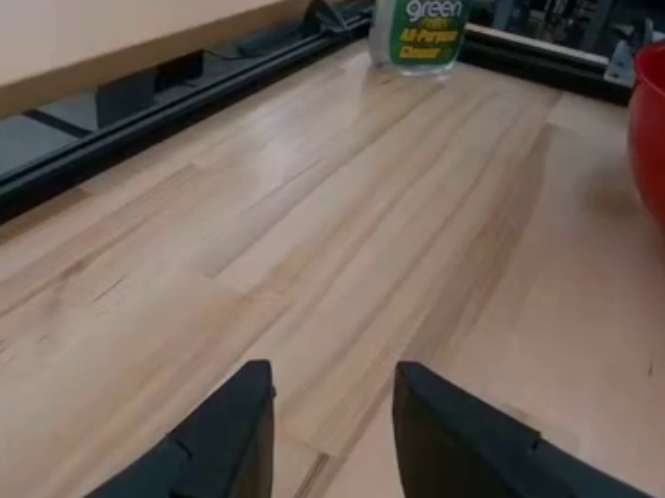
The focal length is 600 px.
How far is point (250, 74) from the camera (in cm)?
56.2
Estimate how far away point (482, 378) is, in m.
0.312
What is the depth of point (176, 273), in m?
0.354
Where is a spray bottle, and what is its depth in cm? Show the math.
Position in the image: (421, 17)
Edge pixels: (376, 0), (467, 16)
Apparent size = sqrt((467 - 376)**2 + (16 - 0)**2) = 92 px
True size ~ 10.0 cm
Distance = focal length * true size / apparent size = 600 * 10.0 / 92 = 65.2 cm
